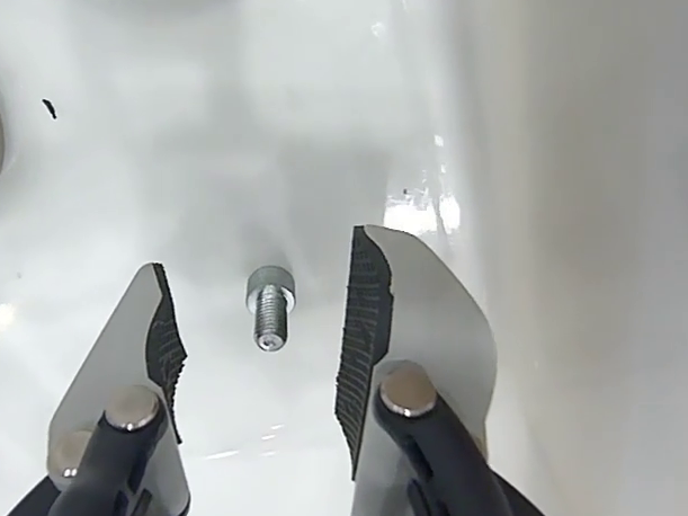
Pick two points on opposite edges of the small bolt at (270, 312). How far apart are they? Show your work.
Physical span ≈ 2.2 cm
Opposite edges: (270, 265), (270, 352)
Apparent span = 352 - 265 = 87 px
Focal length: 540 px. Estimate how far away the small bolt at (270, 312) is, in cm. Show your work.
Depth = focal length × physical span / apparent span = 540 × 2.2 / 87 = 13.7 cm
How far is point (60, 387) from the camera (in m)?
0.171
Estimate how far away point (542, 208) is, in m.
0.117
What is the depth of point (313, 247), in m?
0.136
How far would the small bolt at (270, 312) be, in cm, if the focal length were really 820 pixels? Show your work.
Depth = focal length × physical span / apparent span = 820 × 2.2 / 87 = 20.7 cm
